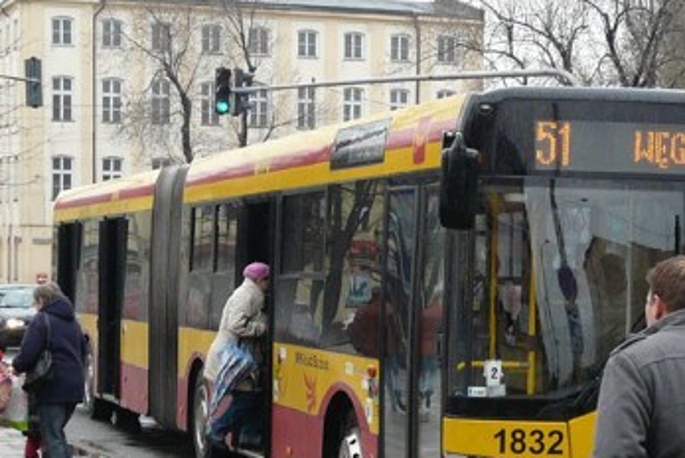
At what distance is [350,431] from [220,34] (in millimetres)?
68356

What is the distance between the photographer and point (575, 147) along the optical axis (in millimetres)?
10421

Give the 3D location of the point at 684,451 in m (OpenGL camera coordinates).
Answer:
(0.91, -0.59, -5.08)

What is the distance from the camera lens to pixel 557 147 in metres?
10.4

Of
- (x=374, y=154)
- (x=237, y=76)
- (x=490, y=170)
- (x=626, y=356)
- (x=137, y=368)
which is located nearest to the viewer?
(x=626, y=356)

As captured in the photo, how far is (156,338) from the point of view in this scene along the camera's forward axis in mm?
18665

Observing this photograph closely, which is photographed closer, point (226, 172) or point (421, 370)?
point (421, 370)

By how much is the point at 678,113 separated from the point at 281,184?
4.61 meters

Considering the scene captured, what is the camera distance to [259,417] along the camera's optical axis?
1484 cm

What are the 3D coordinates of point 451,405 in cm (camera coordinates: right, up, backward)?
(59, -96, -1040)

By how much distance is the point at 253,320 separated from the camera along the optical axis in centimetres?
1457

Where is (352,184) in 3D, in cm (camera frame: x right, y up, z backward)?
(7, 29, -1273)

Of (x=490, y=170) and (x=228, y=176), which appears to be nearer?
(x=490, y=170)

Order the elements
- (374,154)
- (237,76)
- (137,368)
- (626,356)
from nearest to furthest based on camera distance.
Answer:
(626,356)
(374,154)
(137,368)
(237,76)

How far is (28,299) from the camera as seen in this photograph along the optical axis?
141 feet

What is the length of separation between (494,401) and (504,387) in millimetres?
92

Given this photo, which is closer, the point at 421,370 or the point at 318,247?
the point at 421,370

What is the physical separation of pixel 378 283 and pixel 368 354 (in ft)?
1.50

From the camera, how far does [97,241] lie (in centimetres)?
2201

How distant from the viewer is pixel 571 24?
2197 inches

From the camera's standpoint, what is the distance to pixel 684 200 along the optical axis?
1050cm

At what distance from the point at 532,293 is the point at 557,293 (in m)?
0.14

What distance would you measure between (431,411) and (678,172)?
1.91 meters
